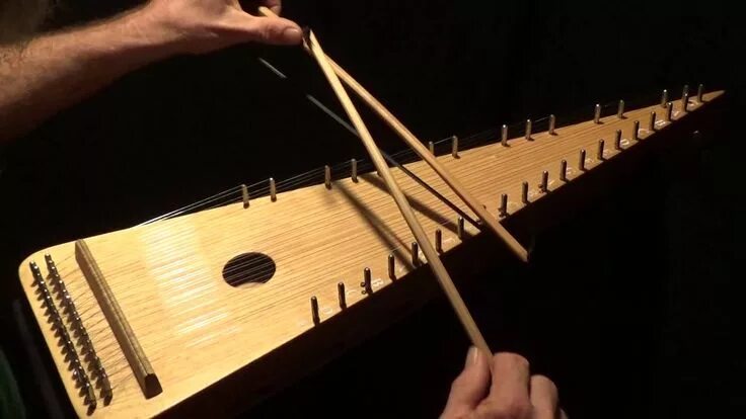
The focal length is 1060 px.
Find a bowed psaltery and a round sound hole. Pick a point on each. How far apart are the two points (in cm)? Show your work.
Bowed psaltery: pixel (313, 257), depth ≈ 95.8 cm
Round sound hole: pixel (248, 269), depth ≈ 94.9 cm
Gap in the image plane ≈ 5.9 cm
Depth gap = 95.8 - 94.9 = 0.9 cm
Distance = sqrt(gap in the image plane^2 + depth gap^2) = sqrt(5.9^2 + 0.9^2) = 6.0 cm
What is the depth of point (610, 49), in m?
1.273
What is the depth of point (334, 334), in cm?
91.6
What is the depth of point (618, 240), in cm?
119.7
